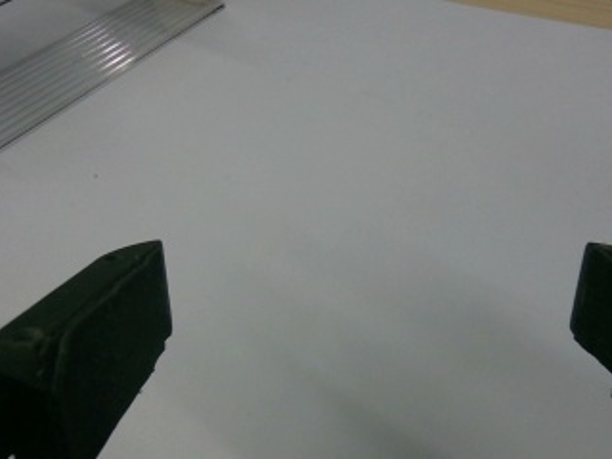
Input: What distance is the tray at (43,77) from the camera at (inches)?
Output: 13.1 in
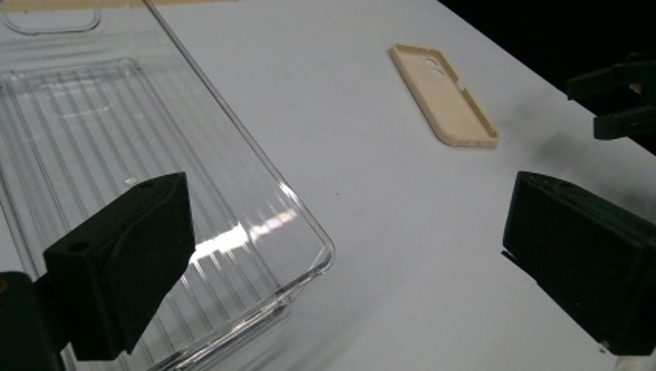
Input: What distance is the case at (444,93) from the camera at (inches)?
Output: 16.2 in
